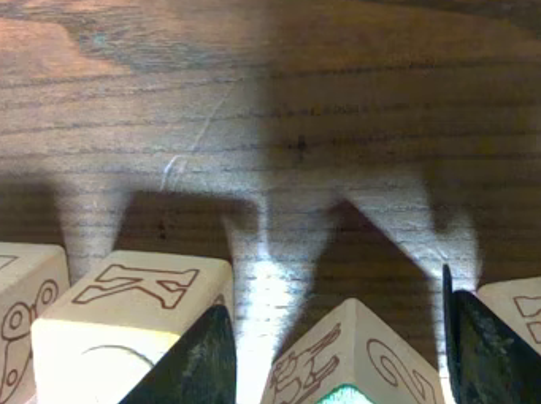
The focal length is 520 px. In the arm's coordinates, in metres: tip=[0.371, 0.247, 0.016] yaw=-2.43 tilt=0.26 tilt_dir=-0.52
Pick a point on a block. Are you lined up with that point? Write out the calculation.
Block: pixel (352, 392)
Spot straight below the gripper: (327, 346)
Gap right in the image ≈ 0.005 m
Gap up in the image ≈ -0.003 m
Image right, in the arm's axes = (cos(yaw), sin(yaw)) = (cos(-2.43), sin(-2.43)) = (-0.757, -0.653)
Image up, in the arm's axes = (-sin(yaw), cos(yaw)) = (0.653, -0.757)
Move = gap right × image right + gap up × image up = 0.005 × (-0.757, -0.653) + (-0.003) × (0.653, -0.757) = (-0.006, -0.001) m
Target = tip + move = (0.371, 0.247) + (-0.006, -0.001) = (0.365, 0.246) m
Distance to move = √((-0.006)² + (-0.001)²) = 0.006 m
Lined up (within 0.02 m)? 0.006 < 0.02, so yes
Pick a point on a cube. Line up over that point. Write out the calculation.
Cube: pixel (113, 325)
Spot straight below the gripper: (327, 346)
Gap right in the image ≈ -0.037 m
Gap up in the image ≈ 0.006 m
Image right, in the arm's axes = (cos(yaw), sin(yaw)) = (cos(-2.43), sin(-2.43)) = (-0.757, -0.653)
Image up, in the arm's axes = (-sin(yaw), cos(yaw)) = (0.653, -0.757)
Move = gap right × image right + gap up × image up = -0.037 × (-0.757, -0.653) + 0.006 × (0.653, -0.757) = (0.032, 0.020) m
Target = tip + move = (0.371, 0.247) + (0.032, 0.020) = (0.403, 0.267) m
Distance to move = √(0.032² + 0.020²) = 0.038 m
Lined up before the move (within 0.02 m)? 0.038 ≥ 0.02, so no
